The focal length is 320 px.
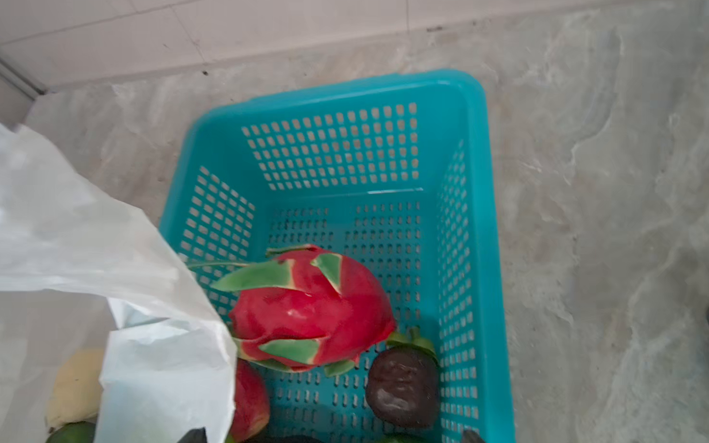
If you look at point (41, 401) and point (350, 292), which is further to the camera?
point (41, 401)

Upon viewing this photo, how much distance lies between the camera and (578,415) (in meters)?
0.239

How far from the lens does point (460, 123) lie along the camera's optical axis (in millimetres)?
267

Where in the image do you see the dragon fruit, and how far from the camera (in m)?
(313,309), 0.222 m

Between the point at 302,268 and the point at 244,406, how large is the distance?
0.398ft

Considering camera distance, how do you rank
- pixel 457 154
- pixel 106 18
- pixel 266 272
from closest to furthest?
pixel 266 272
pixel 457 154
pixel 106 18

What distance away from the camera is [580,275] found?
0.284 m

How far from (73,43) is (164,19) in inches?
7.93

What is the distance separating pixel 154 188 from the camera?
0.454 meters

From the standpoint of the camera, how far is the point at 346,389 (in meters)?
0.278

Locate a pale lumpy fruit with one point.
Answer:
(76, 388)

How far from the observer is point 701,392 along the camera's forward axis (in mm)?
233

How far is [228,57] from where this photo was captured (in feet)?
1.769

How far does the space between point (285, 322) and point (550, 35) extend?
16.48 inches

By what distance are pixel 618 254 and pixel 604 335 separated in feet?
0.219

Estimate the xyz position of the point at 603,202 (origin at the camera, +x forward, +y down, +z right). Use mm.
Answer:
(307, -14, 221)

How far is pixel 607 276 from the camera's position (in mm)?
279

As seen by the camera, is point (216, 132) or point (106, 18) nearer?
point (216, 132)

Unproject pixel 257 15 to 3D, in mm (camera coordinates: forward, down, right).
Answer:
(481, -267, -139)
